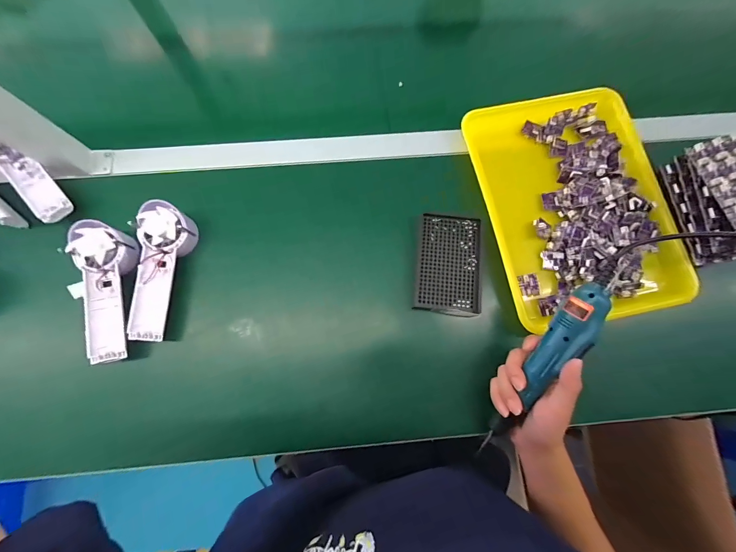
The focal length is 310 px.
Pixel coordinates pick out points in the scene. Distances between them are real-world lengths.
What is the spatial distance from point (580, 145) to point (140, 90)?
0.958 m

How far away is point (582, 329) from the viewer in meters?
0.323

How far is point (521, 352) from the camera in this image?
1.197 feet

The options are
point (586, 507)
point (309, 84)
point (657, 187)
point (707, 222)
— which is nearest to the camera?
point (586, 507)

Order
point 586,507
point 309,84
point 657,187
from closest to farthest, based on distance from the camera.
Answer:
point 586,507
point 657,187
point 309,84

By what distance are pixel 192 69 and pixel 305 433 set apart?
2.925ft

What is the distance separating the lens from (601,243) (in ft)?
1.411

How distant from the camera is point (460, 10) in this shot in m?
1.094

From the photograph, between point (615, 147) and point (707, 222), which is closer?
point (707, 222)

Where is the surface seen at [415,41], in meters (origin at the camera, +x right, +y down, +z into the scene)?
(0.188, -0.929, 1.241)

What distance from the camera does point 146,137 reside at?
817mm

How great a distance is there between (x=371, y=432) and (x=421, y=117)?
4.902 ft

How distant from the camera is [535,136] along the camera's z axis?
47.3 cm

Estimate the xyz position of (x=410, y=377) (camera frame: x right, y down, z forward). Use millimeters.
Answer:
(69, 165, 510)

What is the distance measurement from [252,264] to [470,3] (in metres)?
1.182

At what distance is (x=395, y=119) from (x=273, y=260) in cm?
123.3

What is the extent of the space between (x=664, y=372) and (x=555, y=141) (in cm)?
70.0

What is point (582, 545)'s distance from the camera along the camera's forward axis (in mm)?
334

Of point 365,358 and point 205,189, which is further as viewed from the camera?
point 365,358

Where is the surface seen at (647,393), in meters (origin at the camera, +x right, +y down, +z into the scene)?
(0.739, 0.310, 0.827)

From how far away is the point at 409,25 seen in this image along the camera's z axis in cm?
118.5

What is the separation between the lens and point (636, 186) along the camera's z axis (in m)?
0.459
